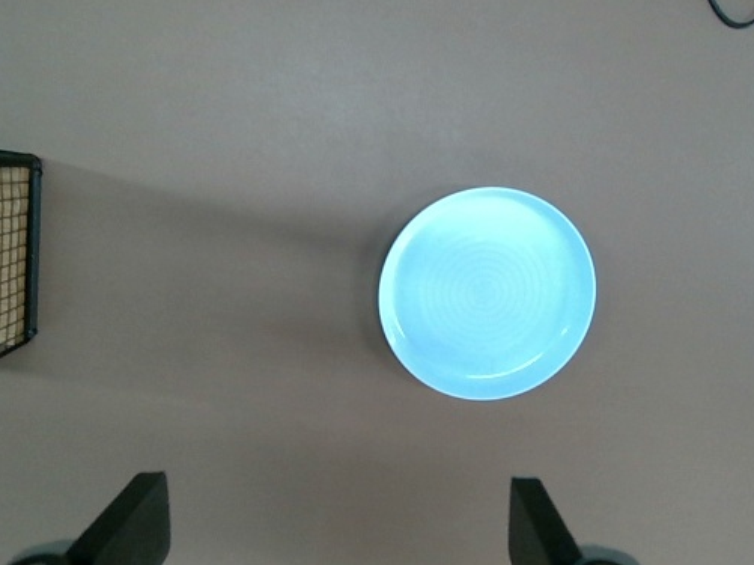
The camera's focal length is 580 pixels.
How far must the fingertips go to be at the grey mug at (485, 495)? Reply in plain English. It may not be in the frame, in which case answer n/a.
n/a
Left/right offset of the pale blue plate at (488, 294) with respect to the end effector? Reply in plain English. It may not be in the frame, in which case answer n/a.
Roughly 106 mm right.
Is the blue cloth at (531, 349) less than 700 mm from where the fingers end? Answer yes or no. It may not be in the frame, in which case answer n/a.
n/a
